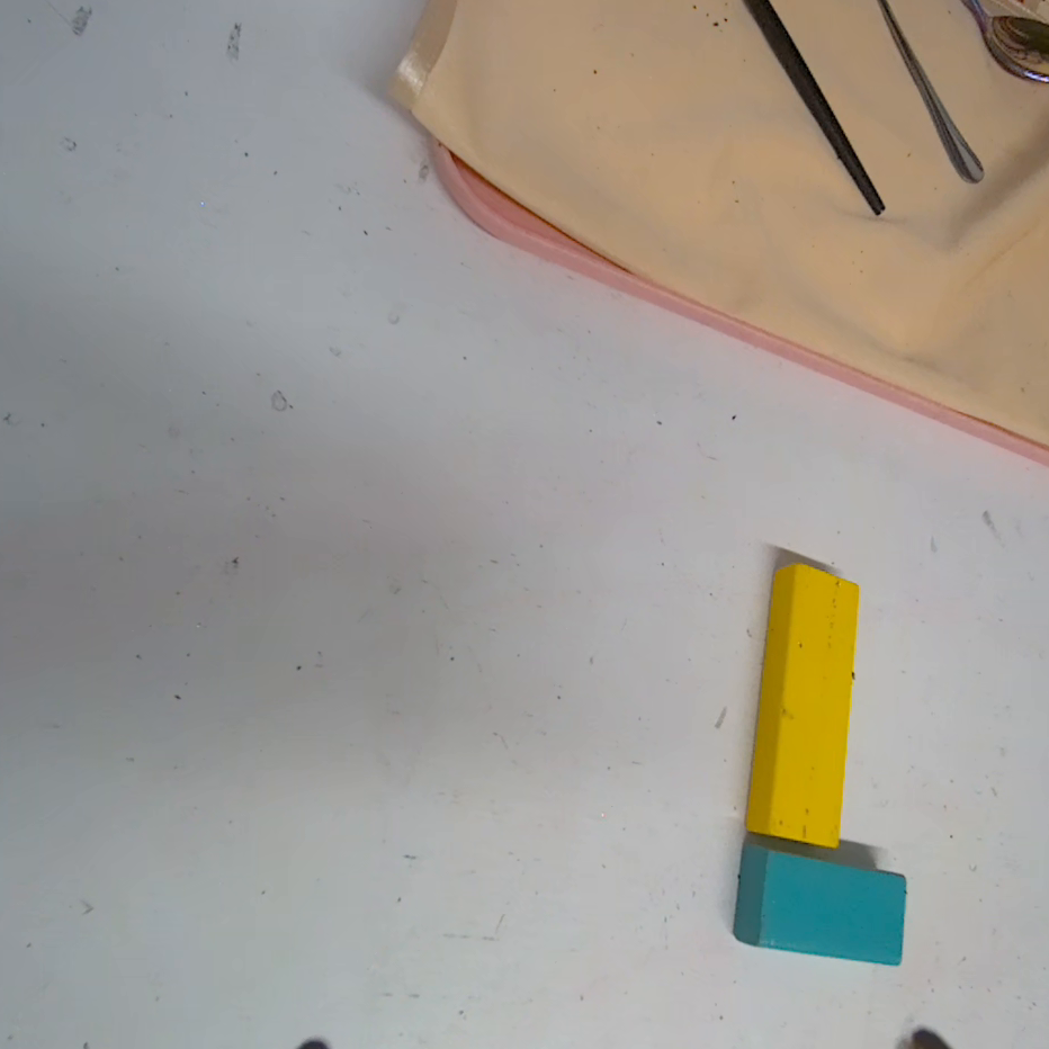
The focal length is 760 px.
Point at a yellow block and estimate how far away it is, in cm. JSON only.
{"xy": [799, 762], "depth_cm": 25.7}
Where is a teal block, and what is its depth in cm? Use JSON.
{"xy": [822, 908], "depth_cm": 25.0}
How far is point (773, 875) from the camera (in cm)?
24.5
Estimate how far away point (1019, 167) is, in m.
0.366
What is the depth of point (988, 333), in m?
0.338
